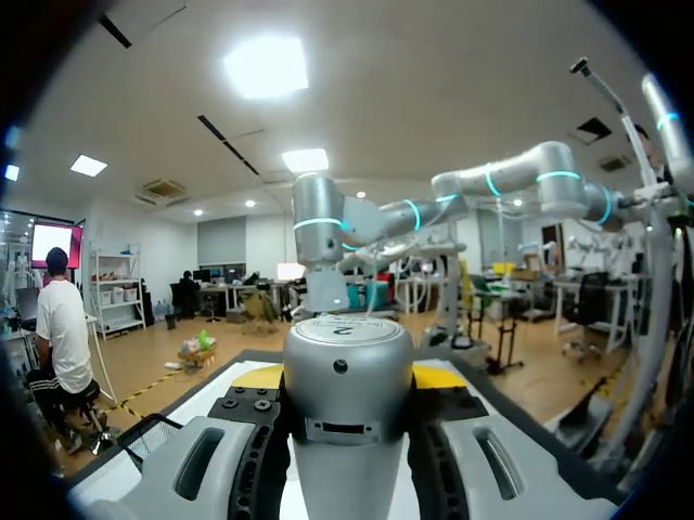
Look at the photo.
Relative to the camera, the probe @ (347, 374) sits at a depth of 0.067 m.
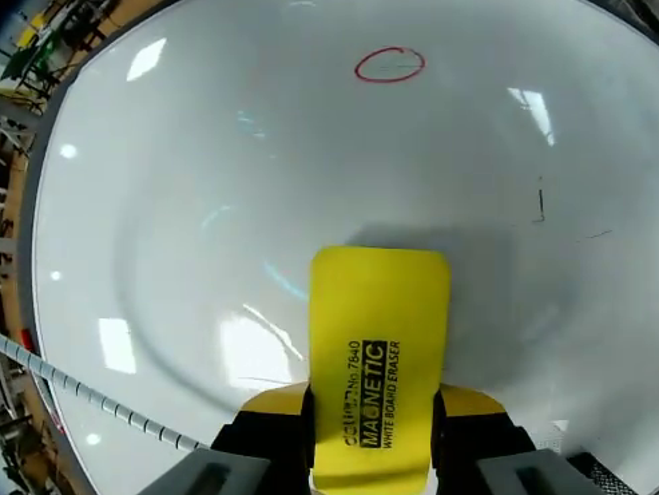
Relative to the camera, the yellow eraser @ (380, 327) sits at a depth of 0.085 m.
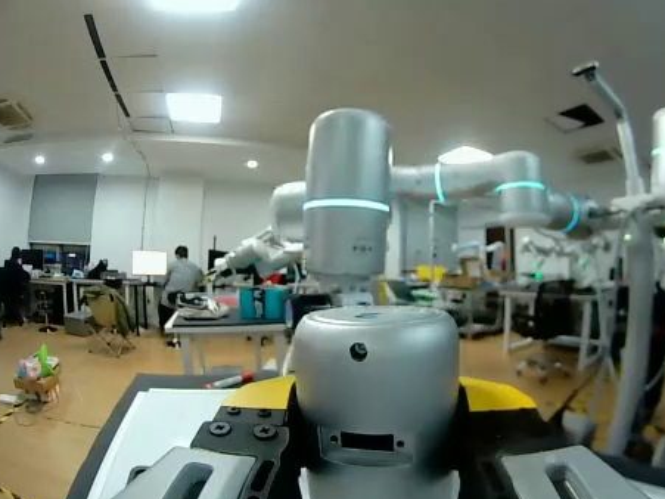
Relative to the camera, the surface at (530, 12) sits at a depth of 1.261 m.
